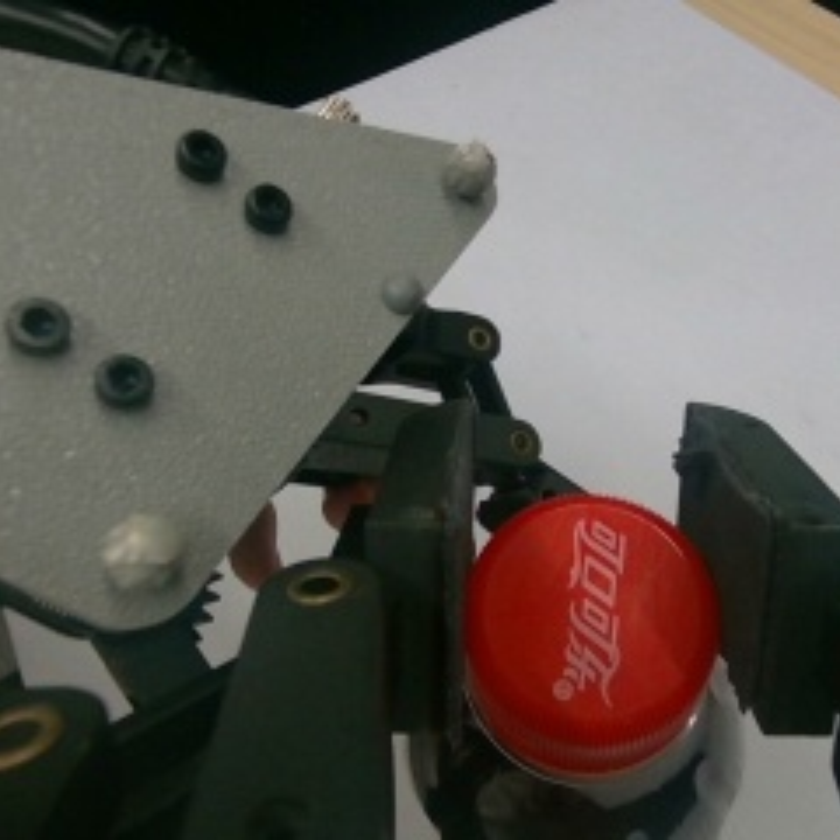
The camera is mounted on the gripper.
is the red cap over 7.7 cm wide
no
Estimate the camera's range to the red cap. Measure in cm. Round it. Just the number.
9
